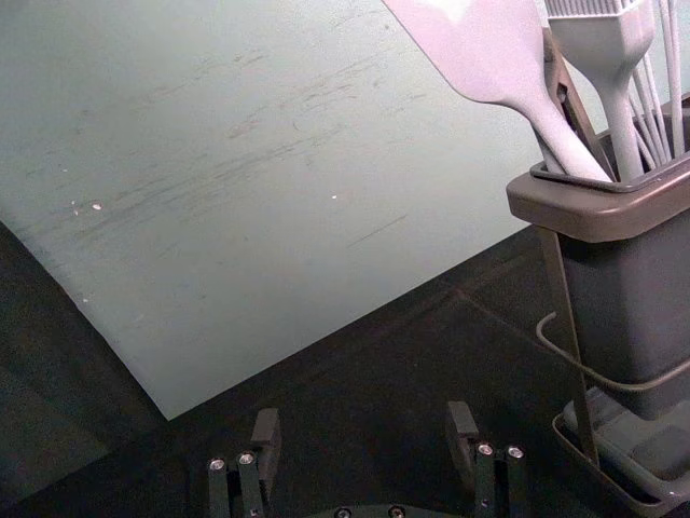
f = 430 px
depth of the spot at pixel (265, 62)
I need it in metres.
~0.612 m

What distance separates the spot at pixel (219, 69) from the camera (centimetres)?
~59.5 cm

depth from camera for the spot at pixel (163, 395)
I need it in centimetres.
~70.1 cm

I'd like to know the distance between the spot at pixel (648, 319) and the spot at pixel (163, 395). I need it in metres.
~0.694 m

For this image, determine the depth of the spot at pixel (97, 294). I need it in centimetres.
~62.4 cm

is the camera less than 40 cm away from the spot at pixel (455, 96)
No

